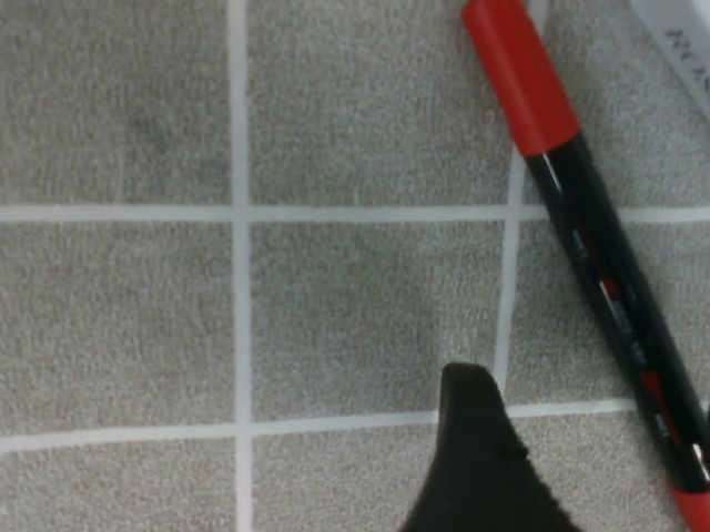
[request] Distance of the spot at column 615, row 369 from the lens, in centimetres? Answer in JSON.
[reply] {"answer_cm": 12.7}
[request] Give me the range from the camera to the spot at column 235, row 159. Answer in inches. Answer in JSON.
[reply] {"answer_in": 4.2}
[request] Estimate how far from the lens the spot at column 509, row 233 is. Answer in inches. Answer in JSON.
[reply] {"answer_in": 4.6}
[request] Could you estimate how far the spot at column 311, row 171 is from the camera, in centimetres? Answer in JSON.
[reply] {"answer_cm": 10.9}
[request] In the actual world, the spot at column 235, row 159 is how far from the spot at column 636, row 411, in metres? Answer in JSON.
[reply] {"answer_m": 0.089}
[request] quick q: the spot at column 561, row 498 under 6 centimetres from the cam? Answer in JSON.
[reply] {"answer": false}
